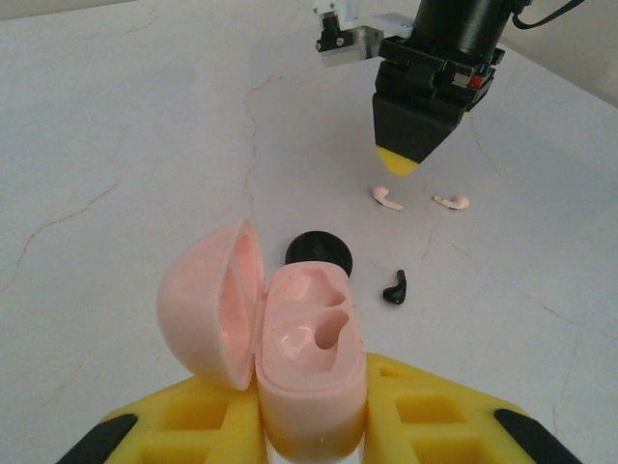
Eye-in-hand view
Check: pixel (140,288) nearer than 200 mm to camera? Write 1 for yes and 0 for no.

0

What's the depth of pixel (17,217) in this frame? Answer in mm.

Approximately 267 mm.

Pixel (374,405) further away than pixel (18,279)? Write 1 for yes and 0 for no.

0

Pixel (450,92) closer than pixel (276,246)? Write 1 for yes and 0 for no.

1

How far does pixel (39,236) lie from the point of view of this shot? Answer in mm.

Approximately 262 mm.

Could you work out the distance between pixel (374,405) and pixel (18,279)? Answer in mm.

Approximately 264 mm.

